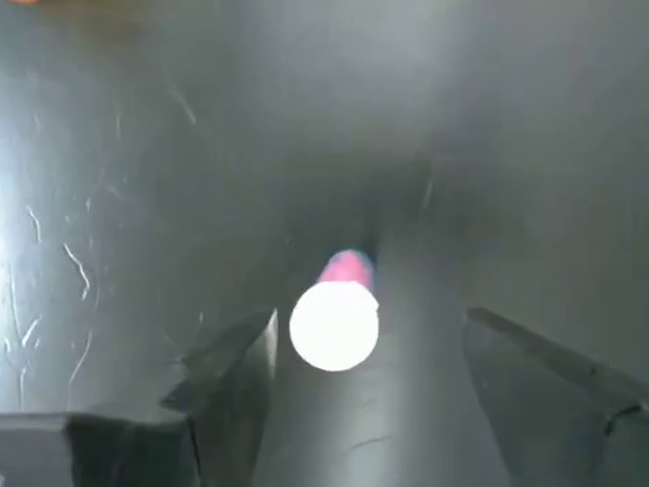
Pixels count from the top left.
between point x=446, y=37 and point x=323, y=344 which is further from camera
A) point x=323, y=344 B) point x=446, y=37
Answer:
B
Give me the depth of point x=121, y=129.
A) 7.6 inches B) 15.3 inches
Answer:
A
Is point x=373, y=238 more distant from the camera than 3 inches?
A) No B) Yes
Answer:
B
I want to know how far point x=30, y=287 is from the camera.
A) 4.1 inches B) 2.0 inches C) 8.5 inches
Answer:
C
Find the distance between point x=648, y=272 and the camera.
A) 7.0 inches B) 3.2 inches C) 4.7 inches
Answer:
A
